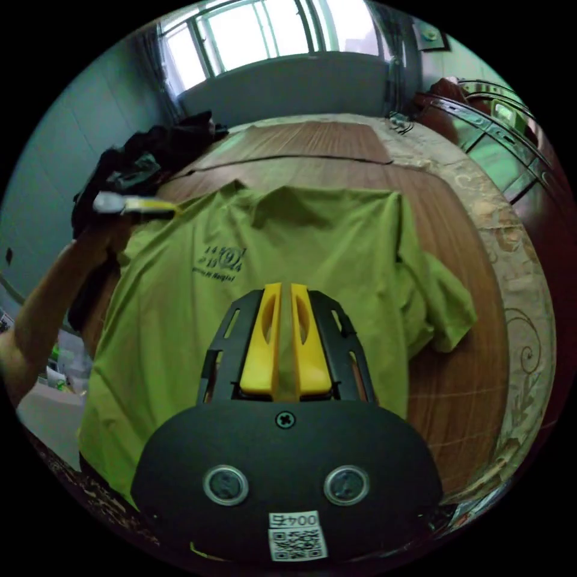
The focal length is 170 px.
Looking at this photo, what's the depth of pixel 409,342? Answer: Roughly 14.8 centimetres.
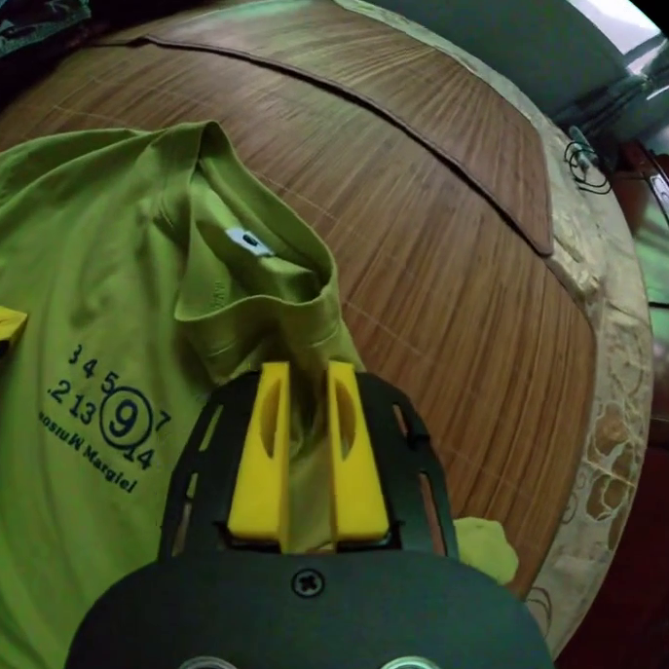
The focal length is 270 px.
Looking at this photo, what's the depth of pixel 436,369? Answer: Roughly 22.0 centimetres.
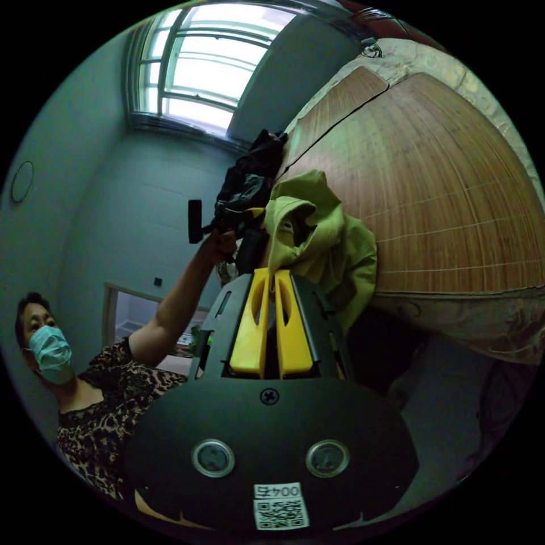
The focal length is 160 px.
Looking at this photo, what's the depth of pixel 245,142? Answer: Roughly 205.9 centimetres.
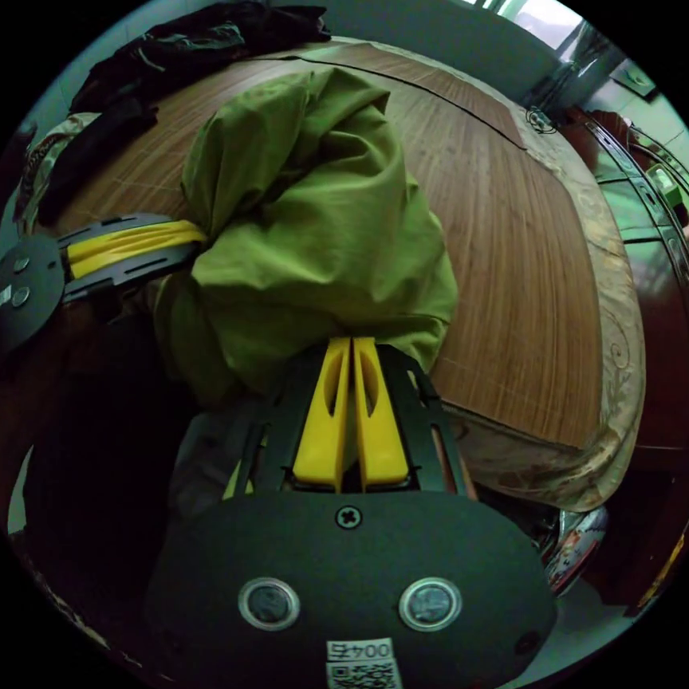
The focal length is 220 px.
Looking at this photo, what's the depth of pixel 381,431? Answer: Roughly 7.1 centimetres.
